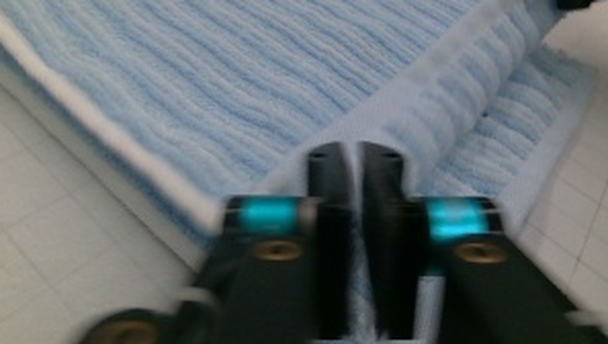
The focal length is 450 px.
larger camera distance the white hem @ (x=410, y=93) or the point at (x=586, y=189) = The point at (x=586, y=189)
more distant of the point at (x=340, y=60) / the point at (x=465, y=310) = The point at (x=340, y=60)
more distant: the point at (x=551, y=15) or the point at (x=420, y=74) = The point at (x=551, y=15)
distant one of the point at (x=134, y=111), the point at (x=220, y=48) = The point at (x=220, y=48)
d(the white hem @ (x=410, y=93), the point at (x=551, y=15)) = 0.122 m
distance the point at (x=340, y=60) to the point at (x=586, y=189) = 0.129 m
